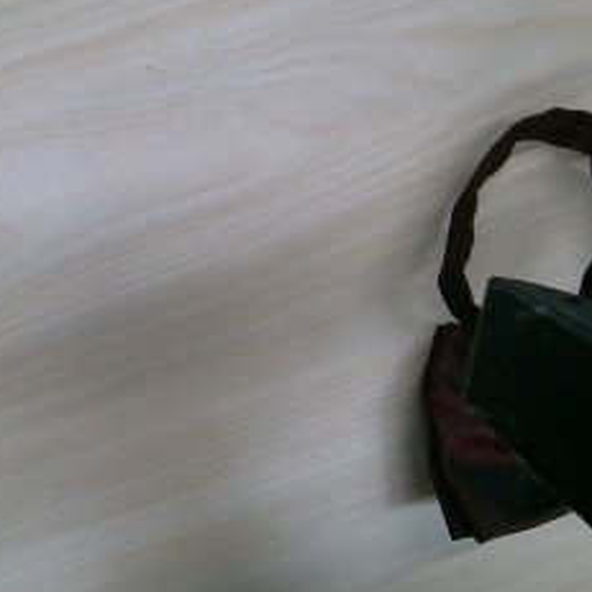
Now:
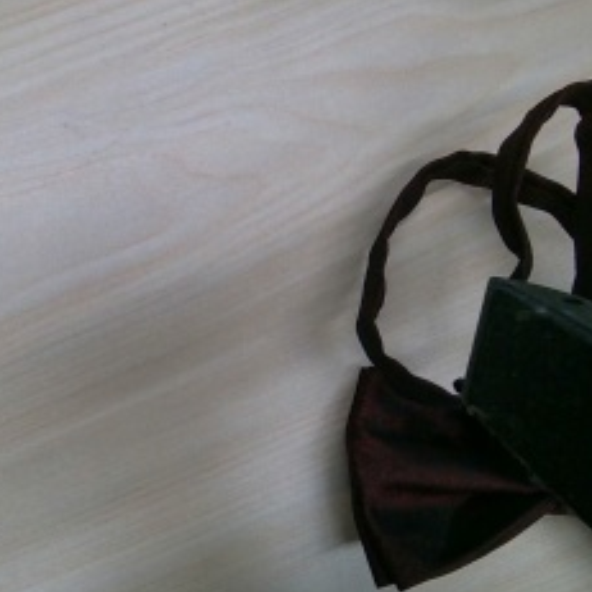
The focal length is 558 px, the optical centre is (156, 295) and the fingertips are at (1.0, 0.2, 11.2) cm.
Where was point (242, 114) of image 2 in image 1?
[327, 64]
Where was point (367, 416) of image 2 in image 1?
[445, 370]
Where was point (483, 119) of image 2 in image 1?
[576, 80]
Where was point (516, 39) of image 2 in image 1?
out of view
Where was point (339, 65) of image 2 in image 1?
[429, 20]
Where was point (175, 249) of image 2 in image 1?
[253, 197]
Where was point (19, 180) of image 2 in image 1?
[100, 119]
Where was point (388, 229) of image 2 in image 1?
[473, 187]
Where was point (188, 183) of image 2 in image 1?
[270, 131]
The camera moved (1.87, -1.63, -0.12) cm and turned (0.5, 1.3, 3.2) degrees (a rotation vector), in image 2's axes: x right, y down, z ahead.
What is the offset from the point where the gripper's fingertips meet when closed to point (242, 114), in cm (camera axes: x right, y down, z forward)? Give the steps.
Same point in image 1: (327, 64)
Lens distortion: small
Without the rotation = (327, 64) rotated by (-0.5, -1.3, -3.2) degrees = (300, 62)
Shift in x = 300 − 242 = 58 px
Pixels from centre = 300 − 156 = 144 px
Depth = (focal length × move right − pixels from centre × move ahead) / shift = (558 × 1.87 − 144 × (-0.12)) / 58 = (1043.46 − (-17.28)) / 58 = 1060.74 / 58 = 18.3 cm
Right of the camera = (x − centre x) × depth / focal length = (242 − 156) × 18.3 / 558 = 2.8 cm
Down from the camera = (y − centre y) × depth / focal length = (114 − 295) × 18.3 / 558 = -5.9 cm
Offset = (right, down, depth) − fingertips = (2.8, -5.9, 18.3) − (1.0, 0.2, 11.2) = (1.8, -6.1, 7.1) cm
Would the fingertips close on that exact spot? no
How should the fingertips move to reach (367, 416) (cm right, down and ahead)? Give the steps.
Same point in image 1: (445, 370)
Lens distortion: small
Without the rotation = (445, 370) rotated by (-0.5, -1.3, -3.2) degrees = (433, 358)
Shift in x = 433 − 367 = 66 px
Pixels from centre = 433 − 156 = 277 px
Depth = (focal length × move right − pixels from centre × move ahead) / shift = (558 × 1.87 − 277 × (-0.12)) / 66 = (1043.46 − (-33.24)) / 66 = 1076.7 / 66 = 16.3 cm
Right of the camera = (x − centre x) × depth / focal length = (367 − 156) × 16.3 / 558 = 6.2 cm
Down from the camera = (y − centre y) × depth / focal length = (416 − 295) × 16.3 / 558 = 3.5 cm
Offset = (right, down, depth) − fingertips = (6.2, 3.5, 16.3) − (1.0, 0.2, 11.2) = (5.2, 3.3, 5.1) cm
Would the fingertips close on that exact spot? no
